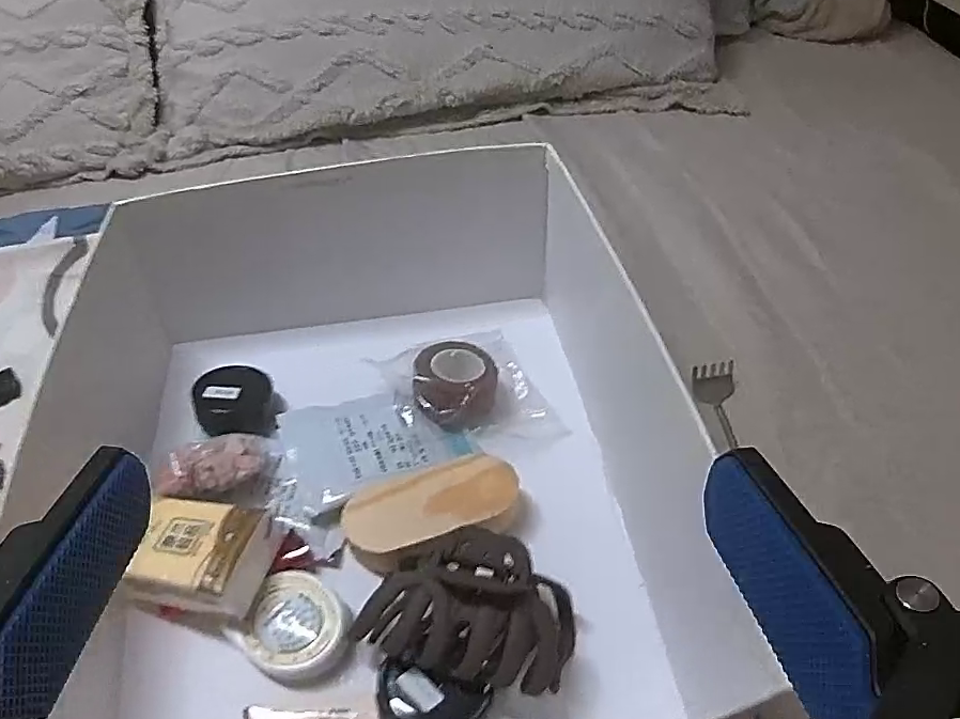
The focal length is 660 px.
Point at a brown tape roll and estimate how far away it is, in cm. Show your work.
Pixel: (457, 379)
Opposite edges: (455, 341), (455, 430)
Size in the image = 430 - 341 = 89 px
True size: about 5.0 cm
Depth = focal length * true size / size in the image = 660 * 5.0 / 89 = 37.1 cm
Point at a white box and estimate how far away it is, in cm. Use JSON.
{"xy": [308, 274], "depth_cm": 39.9}
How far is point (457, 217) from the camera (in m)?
0.385
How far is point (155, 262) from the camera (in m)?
0.378
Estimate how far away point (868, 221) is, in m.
0.497
